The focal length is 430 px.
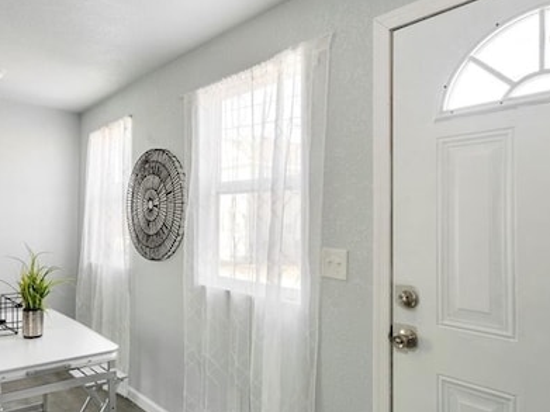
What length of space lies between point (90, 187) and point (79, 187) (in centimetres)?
53

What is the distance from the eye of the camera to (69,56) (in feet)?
8.99

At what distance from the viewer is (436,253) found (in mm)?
1569

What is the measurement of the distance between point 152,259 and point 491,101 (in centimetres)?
223

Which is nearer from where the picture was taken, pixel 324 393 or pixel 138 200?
pixel 324 393

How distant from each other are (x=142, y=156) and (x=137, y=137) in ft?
0.70

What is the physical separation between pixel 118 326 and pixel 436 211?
259cm

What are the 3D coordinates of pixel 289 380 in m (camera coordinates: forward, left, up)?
(1.93, -0.06, -0.79)

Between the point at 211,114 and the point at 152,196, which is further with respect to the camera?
the point at 152,196

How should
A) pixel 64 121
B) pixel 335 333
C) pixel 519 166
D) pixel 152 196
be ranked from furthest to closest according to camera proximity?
pixel 64 121
pixel 152 196
pixel 335 333
pixel 519 166

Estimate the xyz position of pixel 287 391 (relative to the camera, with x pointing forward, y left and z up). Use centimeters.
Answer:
(193, -5, -84)

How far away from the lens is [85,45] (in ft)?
8.42

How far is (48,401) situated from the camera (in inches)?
118

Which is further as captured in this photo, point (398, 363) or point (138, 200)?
point (138, 200)

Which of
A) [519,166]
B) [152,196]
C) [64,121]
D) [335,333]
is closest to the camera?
[519,166]

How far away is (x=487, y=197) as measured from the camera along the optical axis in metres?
1.47

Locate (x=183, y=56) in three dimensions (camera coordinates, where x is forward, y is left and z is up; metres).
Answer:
(2.77, 0.60, 0.96)

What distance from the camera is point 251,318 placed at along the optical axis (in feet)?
7.24

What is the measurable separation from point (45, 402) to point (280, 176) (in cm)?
238

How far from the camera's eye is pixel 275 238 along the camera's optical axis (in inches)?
79.7

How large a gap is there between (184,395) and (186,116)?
1.73 metres

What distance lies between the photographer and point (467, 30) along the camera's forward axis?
5.05 ft

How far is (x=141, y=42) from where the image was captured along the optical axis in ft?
8.38
